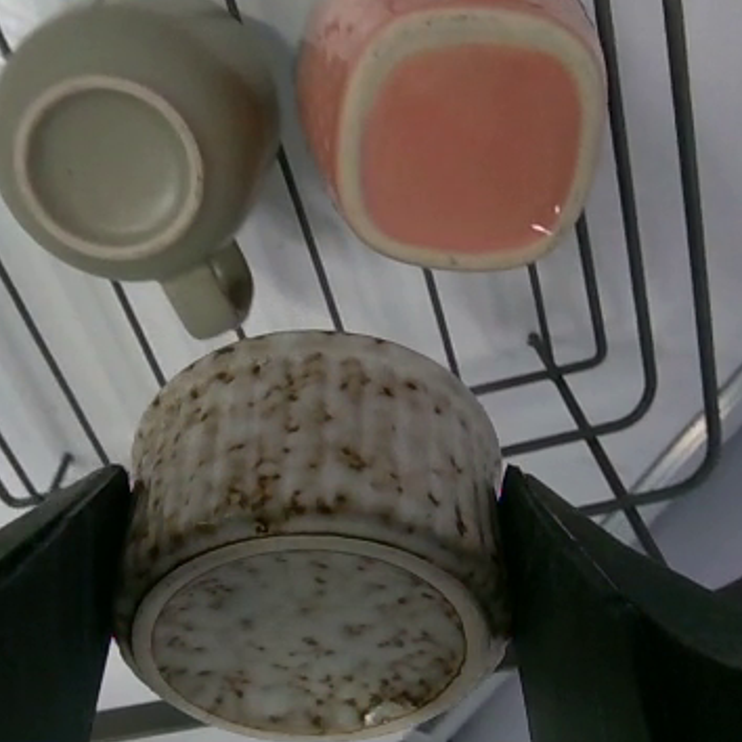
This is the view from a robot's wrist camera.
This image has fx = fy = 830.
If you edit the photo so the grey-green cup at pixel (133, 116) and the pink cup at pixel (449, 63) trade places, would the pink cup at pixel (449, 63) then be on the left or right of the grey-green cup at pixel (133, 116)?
left
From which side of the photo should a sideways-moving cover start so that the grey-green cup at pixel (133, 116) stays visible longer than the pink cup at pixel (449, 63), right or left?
right
